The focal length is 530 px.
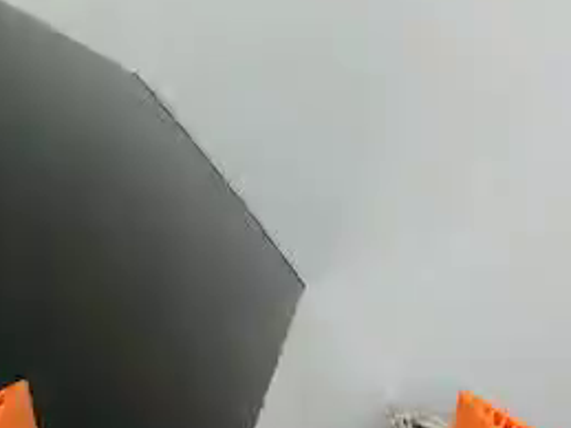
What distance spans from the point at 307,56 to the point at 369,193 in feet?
0.81

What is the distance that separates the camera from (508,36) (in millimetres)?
886

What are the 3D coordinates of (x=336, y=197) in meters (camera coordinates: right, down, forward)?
(0.085, -0.023, 0.911)

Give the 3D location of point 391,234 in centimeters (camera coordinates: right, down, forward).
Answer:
(17.7, 4.0, 90.5)

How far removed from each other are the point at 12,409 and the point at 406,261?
2.643ft

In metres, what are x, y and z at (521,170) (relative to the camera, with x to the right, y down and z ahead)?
(0.374, -0.062, 0.885)

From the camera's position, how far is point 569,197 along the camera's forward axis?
2.881 feet

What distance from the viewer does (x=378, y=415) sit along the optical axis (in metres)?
0.90

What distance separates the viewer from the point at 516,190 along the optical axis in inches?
34.87

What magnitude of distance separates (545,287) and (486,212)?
157 mm

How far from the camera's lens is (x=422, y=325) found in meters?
0.90

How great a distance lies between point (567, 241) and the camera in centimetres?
87.9

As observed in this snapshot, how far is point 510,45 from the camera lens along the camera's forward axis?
0.89 meters

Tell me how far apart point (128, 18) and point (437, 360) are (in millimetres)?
790

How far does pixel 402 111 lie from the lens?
2.959ft

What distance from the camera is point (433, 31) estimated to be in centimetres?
89.6
